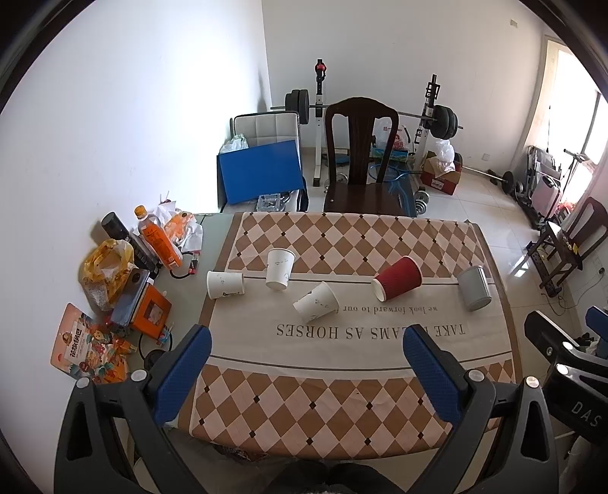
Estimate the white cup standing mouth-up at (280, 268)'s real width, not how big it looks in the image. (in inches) 2.3 in
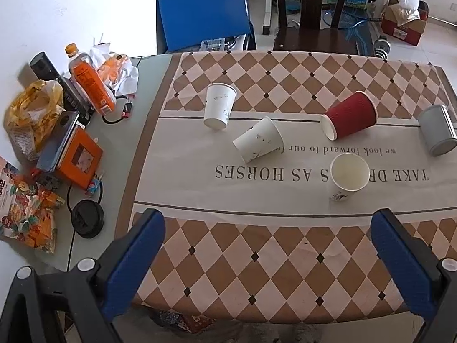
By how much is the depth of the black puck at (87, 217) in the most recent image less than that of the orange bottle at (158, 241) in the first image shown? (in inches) 3.8 in
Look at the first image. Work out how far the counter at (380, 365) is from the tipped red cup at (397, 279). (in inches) 8.1 in
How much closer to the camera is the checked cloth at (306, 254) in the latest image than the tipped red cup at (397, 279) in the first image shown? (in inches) 3.4 in
